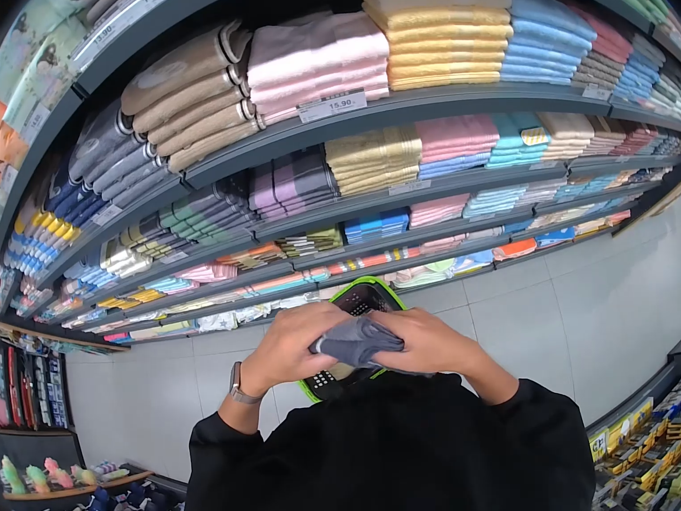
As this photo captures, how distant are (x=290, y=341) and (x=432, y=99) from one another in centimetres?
39.3

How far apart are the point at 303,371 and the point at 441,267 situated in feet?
3.573

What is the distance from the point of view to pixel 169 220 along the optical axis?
0.516 m

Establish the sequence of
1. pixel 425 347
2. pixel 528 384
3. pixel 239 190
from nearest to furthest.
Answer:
pixel 425 347 → pixel 528 384 → pixel 239 190

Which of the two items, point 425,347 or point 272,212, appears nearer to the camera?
point 425,347

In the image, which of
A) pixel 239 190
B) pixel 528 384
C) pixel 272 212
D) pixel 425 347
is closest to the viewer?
pixel 425 347

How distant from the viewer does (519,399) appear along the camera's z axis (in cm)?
29.2

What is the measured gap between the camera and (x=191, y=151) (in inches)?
14.97

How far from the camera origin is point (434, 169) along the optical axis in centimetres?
57.8

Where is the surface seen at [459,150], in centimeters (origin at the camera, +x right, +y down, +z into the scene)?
(26.0, -23.5, 52.8)

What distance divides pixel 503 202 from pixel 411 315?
2.226ft

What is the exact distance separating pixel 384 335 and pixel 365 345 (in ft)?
0.090

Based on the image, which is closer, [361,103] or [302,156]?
[361,103]

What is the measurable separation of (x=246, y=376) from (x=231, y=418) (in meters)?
0.086

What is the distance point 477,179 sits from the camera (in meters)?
0.628

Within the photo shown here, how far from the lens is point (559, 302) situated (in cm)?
119.1

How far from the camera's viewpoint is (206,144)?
1.243 feet

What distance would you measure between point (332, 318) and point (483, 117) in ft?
1.781

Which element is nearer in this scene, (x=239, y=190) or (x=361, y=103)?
(x=361, y=103)

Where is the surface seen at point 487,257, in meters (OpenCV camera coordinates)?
(0.747, 0.000, 1.244)

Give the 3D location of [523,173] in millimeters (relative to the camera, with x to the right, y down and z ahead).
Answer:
(492, -231, 593)

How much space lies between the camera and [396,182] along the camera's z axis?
60.2 centimetres

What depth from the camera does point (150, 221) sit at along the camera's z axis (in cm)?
54.7
